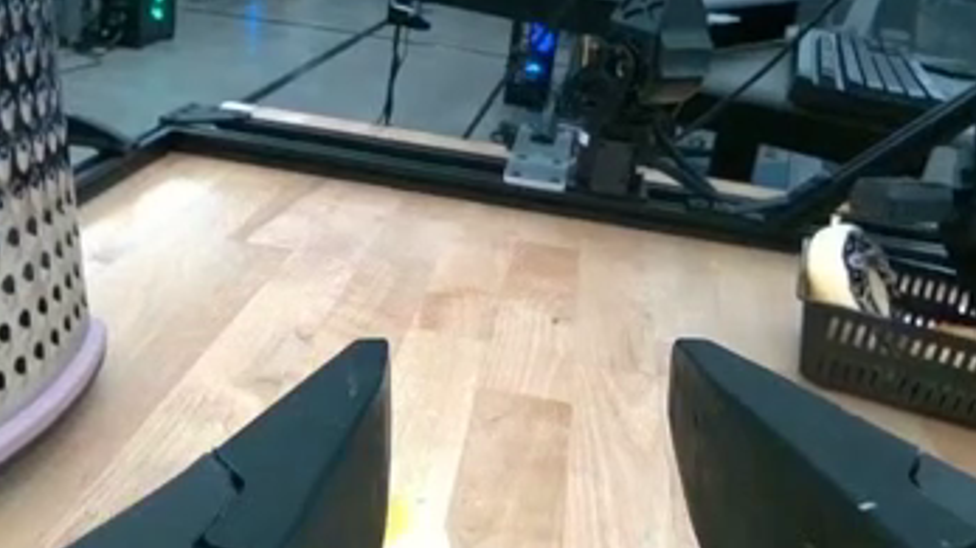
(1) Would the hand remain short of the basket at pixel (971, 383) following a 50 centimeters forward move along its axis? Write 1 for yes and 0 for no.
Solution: 0
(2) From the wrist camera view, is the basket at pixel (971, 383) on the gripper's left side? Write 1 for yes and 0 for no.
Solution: 0
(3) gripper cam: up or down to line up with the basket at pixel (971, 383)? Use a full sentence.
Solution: The gripper, to aim squarely at the basket at pixel (971, 383), must move in the image down.
